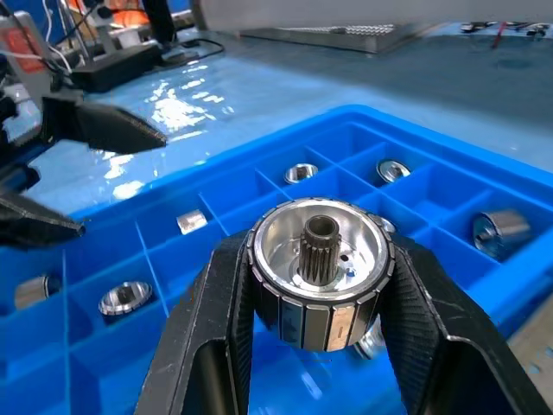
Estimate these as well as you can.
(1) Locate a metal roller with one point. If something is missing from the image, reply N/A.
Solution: (317, 269)
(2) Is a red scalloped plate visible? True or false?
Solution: false
